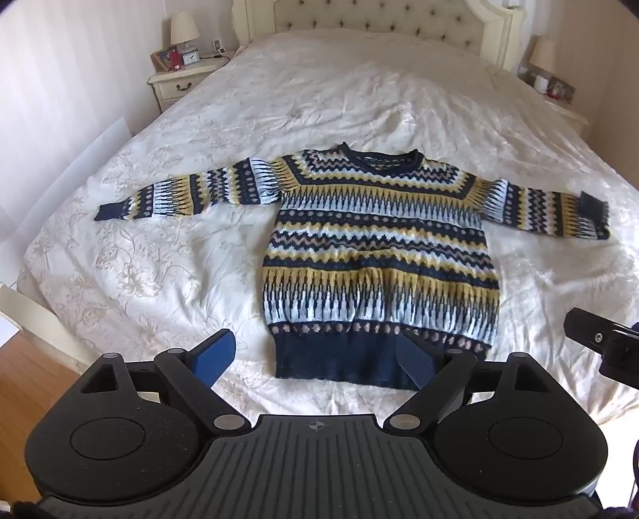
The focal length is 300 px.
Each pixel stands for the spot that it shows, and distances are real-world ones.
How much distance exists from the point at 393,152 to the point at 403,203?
7.13 inches

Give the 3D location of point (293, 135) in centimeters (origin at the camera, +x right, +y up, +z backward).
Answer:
(-5.6, 32.6, -69.5)

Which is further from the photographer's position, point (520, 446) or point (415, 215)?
point (415, 215)

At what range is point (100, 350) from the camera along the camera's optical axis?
0.368m

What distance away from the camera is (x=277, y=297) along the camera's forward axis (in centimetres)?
41.5

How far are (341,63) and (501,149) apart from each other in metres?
0.824

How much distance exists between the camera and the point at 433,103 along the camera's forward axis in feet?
2.844

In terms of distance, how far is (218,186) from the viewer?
572 mm

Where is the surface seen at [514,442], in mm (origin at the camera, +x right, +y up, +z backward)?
(44, -39, -46)

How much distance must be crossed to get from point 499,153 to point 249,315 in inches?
29.33

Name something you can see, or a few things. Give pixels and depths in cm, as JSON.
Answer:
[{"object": "white quilted bedspread", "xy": [320, 120], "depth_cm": 74.8}, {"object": "patterned knit sweater", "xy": [376, 248], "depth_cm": 48.0}]

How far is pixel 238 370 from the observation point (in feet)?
1.270

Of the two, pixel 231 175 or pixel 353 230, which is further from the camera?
pixel 231 175

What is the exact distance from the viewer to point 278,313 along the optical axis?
0.409 meters

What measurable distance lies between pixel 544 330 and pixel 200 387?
1.663 ft

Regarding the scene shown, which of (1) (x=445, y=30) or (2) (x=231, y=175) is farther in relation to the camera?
(1) (x=445, y=30)

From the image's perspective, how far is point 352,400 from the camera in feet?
1.208

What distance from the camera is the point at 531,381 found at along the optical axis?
0.071 metres
